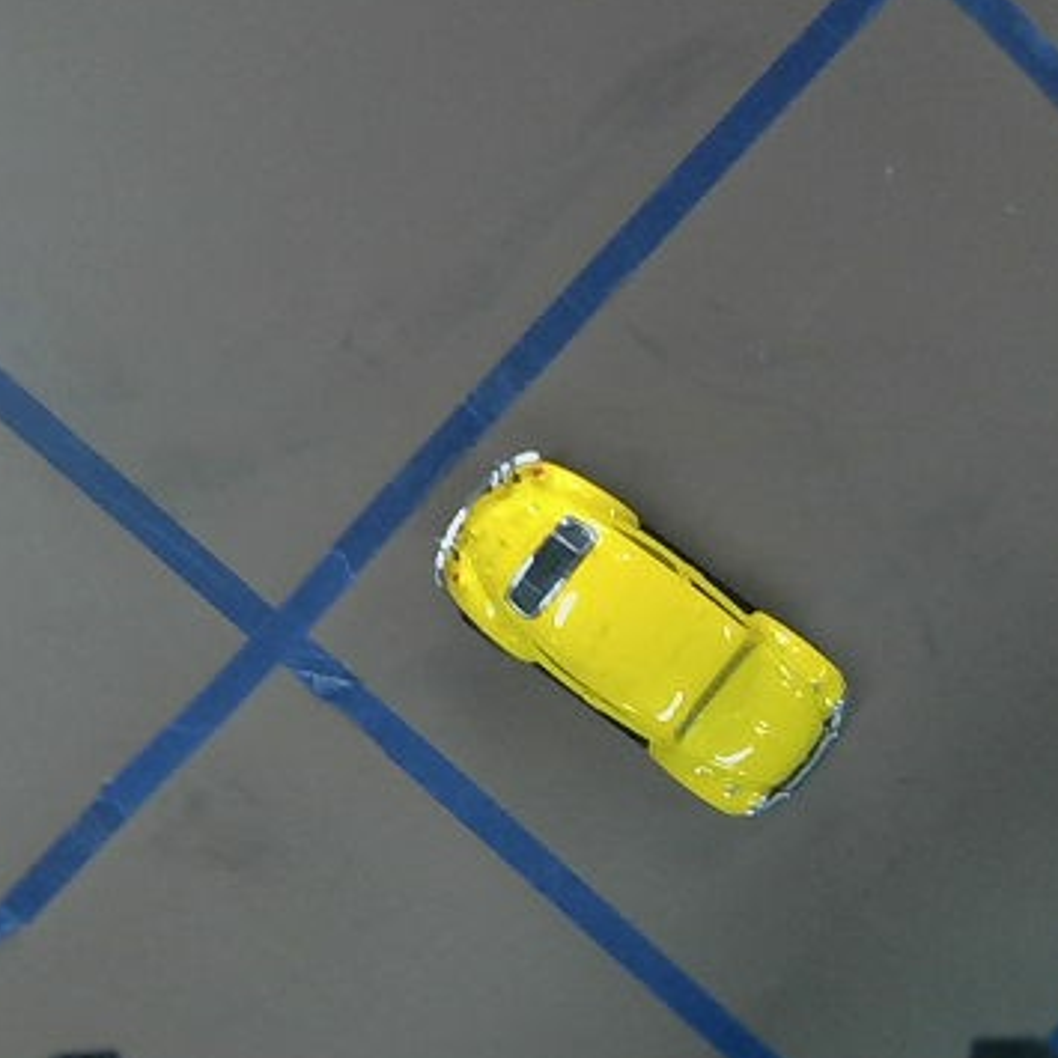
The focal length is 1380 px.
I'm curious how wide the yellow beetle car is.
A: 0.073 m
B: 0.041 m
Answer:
B: 0.041 m
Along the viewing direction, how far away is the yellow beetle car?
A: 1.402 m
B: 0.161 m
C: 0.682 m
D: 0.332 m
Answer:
D: 0.332 m
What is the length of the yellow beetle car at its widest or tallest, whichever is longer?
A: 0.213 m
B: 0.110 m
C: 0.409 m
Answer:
B: 0.110 m
